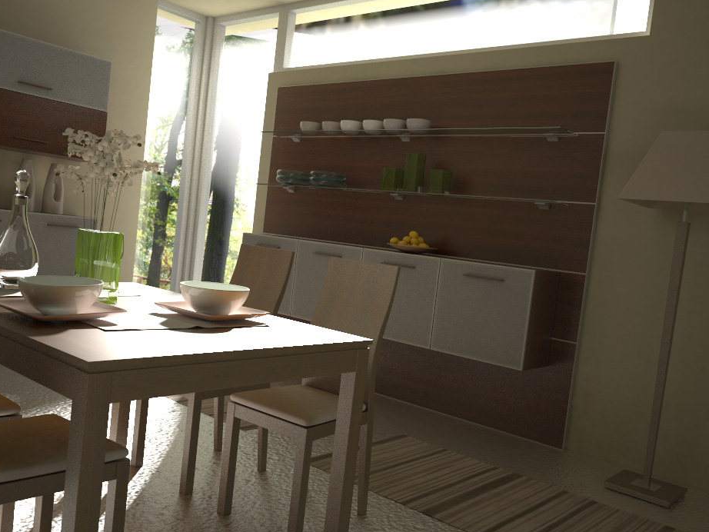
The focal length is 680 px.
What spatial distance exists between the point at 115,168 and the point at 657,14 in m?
3.09

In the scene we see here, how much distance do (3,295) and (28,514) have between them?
2.65 feet

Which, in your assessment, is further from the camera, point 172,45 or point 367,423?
point 172,45

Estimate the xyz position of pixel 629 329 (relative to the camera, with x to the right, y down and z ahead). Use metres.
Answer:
(1.53, 0.35, 3.83)

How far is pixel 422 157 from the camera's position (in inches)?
178

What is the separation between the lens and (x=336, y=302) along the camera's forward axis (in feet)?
9.34

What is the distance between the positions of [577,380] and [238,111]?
3.84 meters

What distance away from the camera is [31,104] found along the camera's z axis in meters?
4.86

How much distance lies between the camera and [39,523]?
6.79 ft

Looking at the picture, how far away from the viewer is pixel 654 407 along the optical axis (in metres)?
3.42

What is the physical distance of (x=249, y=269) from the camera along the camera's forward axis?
322 centimetres

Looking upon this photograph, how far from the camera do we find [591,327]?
3970mm

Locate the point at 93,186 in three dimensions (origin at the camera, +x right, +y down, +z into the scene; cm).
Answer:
(-218, -66, 565)

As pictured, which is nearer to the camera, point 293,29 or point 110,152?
point 110,152

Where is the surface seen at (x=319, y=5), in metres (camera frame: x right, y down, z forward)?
(-0.29, -2.12, 5.60)

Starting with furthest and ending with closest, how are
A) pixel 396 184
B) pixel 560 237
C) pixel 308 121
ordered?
pixel 308 121 → pixel 396 184 → pixel 560 237

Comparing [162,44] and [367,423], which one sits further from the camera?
[162,44]

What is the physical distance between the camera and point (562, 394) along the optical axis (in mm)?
4022

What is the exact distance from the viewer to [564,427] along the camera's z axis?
4007 millimetres

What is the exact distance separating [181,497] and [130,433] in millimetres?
829

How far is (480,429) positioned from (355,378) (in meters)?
2.30

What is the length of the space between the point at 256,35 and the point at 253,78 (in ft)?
1.25

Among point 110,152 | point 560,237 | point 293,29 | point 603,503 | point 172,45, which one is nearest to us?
point 110,152
